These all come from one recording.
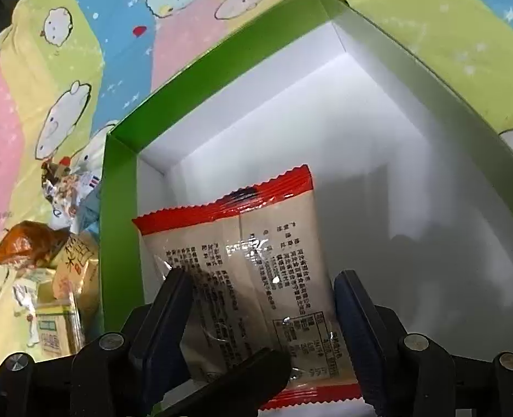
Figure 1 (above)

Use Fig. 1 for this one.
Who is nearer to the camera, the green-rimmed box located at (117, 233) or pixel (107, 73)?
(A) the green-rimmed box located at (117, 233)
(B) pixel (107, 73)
A
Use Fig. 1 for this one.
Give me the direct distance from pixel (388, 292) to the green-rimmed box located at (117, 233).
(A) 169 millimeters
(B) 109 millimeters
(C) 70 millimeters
A
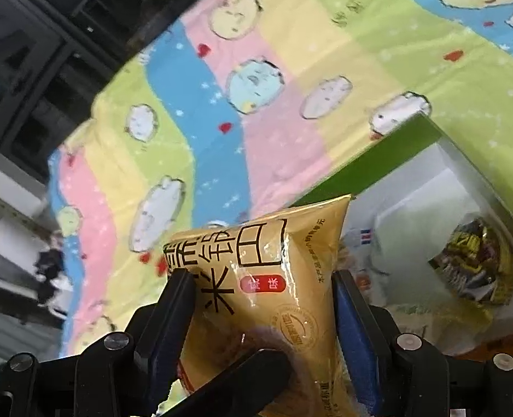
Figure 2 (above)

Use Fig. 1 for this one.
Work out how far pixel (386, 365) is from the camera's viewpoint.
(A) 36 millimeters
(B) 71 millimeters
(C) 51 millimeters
B
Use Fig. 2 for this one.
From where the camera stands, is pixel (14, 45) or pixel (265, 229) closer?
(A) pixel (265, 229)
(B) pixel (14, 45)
A
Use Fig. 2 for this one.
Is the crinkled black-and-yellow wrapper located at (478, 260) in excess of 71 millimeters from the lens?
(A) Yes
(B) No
A
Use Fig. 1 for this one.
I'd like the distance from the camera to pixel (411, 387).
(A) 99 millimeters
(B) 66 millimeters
B
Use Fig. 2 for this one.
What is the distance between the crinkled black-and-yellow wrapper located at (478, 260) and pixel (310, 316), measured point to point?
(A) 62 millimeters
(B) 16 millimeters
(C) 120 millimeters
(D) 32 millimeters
C
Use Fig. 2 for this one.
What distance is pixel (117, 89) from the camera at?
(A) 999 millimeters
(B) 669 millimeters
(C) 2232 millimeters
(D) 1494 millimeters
B
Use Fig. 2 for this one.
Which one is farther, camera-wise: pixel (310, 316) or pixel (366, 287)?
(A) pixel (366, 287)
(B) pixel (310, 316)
A
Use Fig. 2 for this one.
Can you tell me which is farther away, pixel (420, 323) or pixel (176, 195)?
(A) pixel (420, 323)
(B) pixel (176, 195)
B
